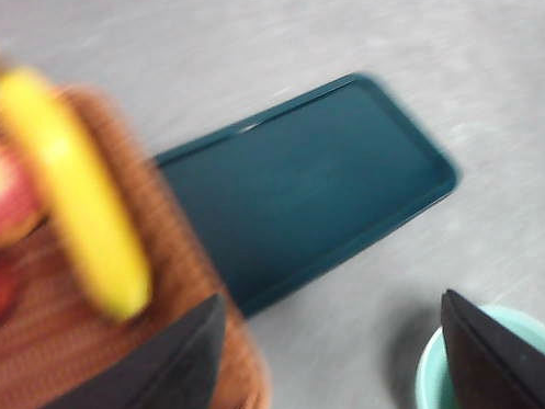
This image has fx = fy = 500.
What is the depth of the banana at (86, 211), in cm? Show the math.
True size ≈ 18.0 cm
Opposite edges: (12, 68), (138, 312)
Size in pixels = √((138 - 12)² + (312 - 68)²) = 275 px
Distance = focal length × true size / size in pixels = 500 × 18.0 / 275 = 32.7 cm
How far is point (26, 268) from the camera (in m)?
0.358
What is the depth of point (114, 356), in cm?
33.9
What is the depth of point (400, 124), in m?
0.499
